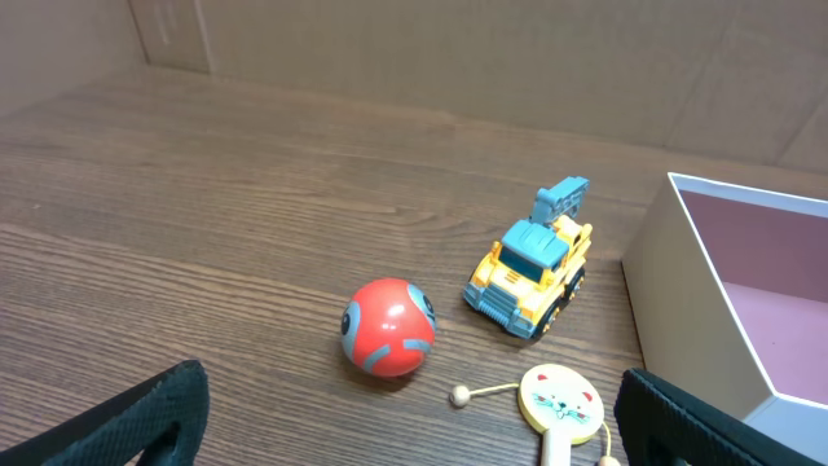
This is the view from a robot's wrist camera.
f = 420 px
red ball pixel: (386, 328)
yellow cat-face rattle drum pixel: (560, 401)
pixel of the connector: connector not visible
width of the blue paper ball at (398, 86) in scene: not visible
